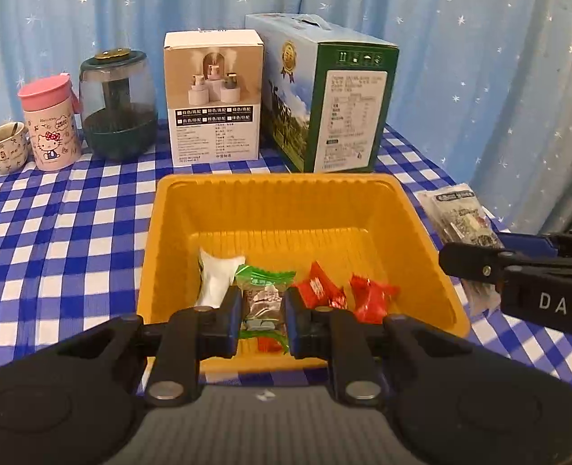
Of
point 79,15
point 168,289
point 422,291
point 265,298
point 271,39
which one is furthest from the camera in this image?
point 79,15

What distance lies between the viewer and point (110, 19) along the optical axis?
546 millimetres

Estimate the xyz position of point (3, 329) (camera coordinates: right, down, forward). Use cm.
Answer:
(-28.8, 10.8, 24.5)

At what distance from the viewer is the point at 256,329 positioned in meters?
0.135

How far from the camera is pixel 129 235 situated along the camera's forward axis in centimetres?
36.6

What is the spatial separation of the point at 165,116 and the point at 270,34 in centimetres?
26.9

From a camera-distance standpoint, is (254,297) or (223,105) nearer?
(254,297)

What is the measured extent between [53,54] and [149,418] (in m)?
0.865

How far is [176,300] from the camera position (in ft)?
0.943

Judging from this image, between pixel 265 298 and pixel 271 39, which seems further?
pixel 271 39

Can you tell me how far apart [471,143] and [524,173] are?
0.730 ft

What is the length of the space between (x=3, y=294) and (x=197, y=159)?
1.099ft

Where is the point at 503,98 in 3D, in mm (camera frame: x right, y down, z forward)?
(648, -378, 776)

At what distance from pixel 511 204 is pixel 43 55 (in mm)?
1458

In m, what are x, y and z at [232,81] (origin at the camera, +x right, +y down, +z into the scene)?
(-0.070, -0.203, 0.417)

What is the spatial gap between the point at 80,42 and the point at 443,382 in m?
0.837

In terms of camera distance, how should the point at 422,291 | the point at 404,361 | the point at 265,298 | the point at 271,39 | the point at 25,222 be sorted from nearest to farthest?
the point at 404,361, the point at 265,298, the point at 422,291, the point at 25,222, the point at 271,39

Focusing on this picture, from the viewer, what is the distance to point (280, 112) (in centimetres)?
47.9

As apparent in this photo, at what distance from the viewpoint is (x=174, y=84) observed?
40.0cm

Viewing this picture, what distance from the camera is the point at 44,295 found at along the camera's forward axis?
0.285 meters

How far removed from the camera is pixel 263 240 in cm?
38.2

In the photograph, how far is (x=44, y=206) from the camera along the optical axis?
0.380 m

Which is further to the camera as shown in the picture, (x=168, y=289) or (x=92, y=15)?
(x=92, y=15)
